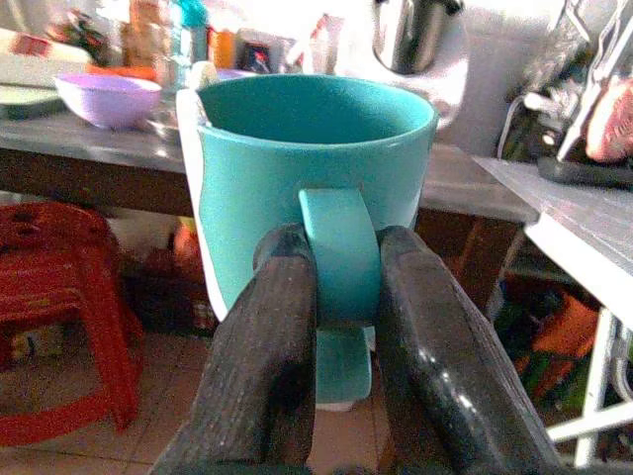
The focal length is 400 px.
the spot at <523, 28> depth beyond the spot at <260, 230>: 0.90 meters.
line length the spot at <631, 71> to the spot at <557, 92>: 0.15 meters.
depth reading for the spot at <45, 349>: 1.09 meters.
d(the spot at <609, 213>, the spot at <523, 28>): 0.64 meters.
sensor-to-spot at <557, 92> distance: 0.91 meters.
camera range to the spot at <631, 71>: 0.78 meters.
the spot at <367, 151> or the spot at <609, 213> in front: The spot at <367, 151>.
